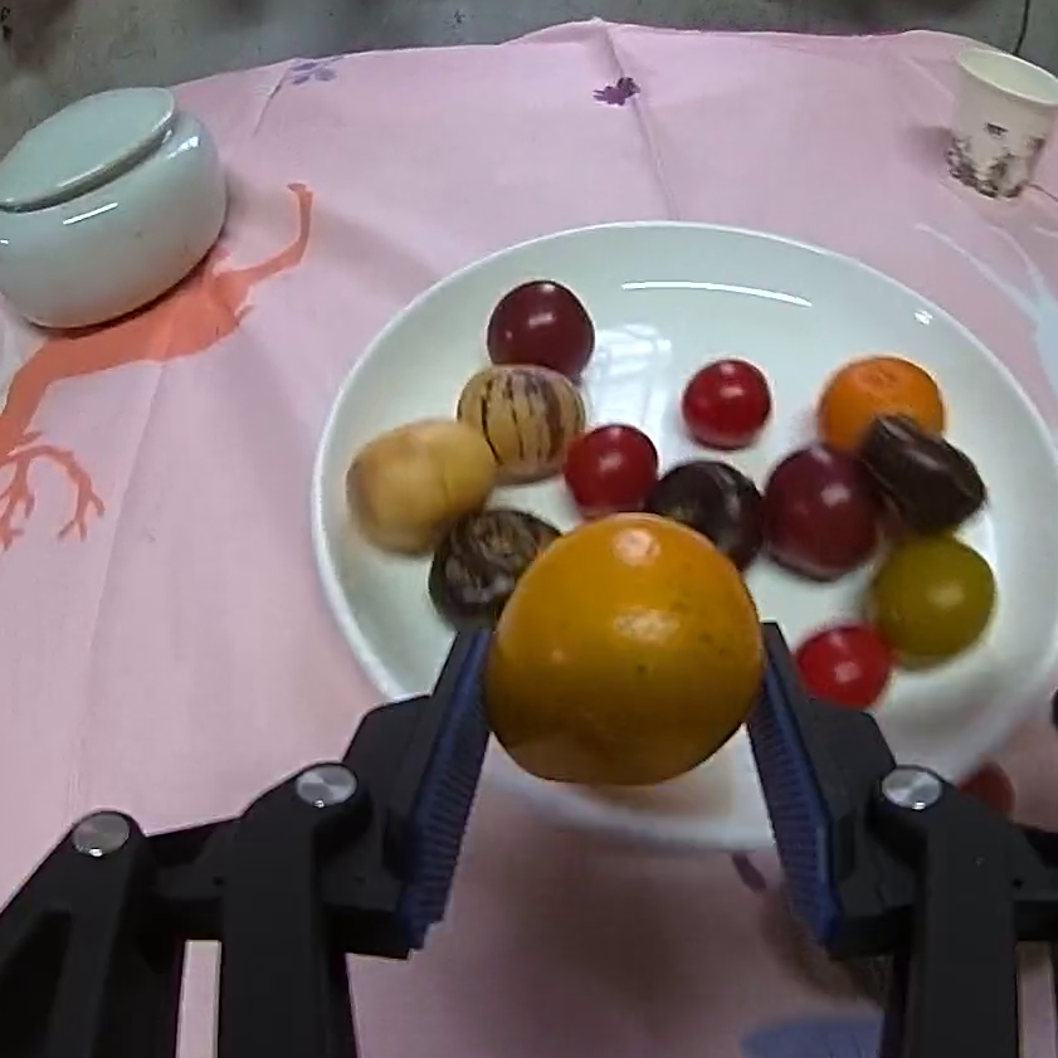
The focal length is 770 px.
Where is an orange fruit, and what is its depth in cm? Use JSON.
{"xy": [625, 658], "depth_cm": 9.2}
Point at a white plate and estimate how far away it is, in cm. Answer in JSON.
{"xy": [674, 301], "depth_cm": 32.2}
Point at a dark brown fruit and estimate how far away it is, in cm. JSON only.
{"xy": [486, 550], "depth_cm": 21.9}
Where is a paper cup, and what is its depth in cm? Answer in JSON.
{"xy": [1009, 102], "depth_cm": 36.0}
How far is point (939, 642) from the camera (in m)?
0.204
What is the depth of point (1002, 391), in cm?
27.5
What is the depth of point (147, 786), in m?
0.186
